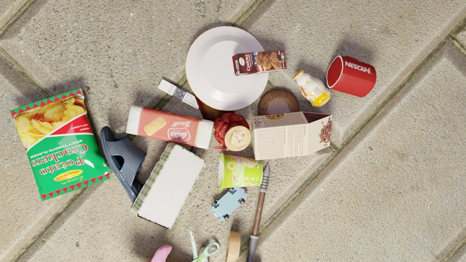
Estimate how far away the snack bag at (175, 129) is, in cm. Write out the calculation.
Edges: (128, 118), (211, 135)
Physical size: about 22.6 cm
Apparent size = sqrt((211 - 128)^2 + (135 - 118)^2) = 85 px
Focal length: about 330 px
Distance = focal length * physical size / apparent size = 330 * 22.6 / 85 = 87.7 cm
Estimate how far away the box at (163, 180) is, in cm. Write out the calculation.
Edges: (186, 149), (148, 220)
Physical size: about 21.0 cm
Apparent size = sqrt((186 - 148)^2 + (220 - 149)^2) = 81 px
Distance = focal length * physical size / apparent size = 330 * 21.0 / 81 = 85.6 cm
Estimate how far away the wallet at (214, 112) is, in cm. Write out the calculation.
Edges: (195, 95), (234, 112)
Physical size: about 11.6 cm
Apparent size = sqrt((234 - 195)^2 + (112 - 95)^2) = 43 px
Distance = focal length * physical size / apparent size = 330 * 11.6 / 43 = 89.0 cm
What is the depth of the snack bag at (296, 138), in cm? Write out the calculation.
Edges: (252, 138), (331, 130)
Physical size: about 20.9 cm
Apparent size = sqrt((331 - 252)^2 + (138 - 130)^2) = 79 px
Distance = focal length * physical size / apparent size = 330 * 20.9 / 79 = 87.3 cm
